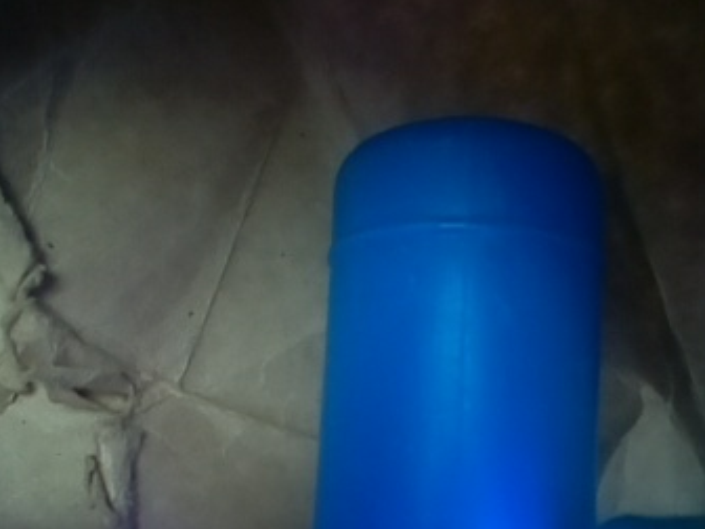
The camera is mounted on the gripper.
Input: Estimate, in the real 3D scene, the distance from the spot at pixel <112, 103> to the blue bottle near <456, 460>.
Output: 0.068 m
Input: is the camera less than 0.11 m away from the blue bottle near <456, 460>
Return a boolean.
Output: True
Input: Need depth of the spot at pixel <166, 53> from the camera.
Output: 0.102 m
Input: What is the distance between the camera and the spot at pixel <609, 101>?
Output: 0.103 m
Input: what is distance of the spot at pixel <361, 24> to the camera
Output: 0.106 m
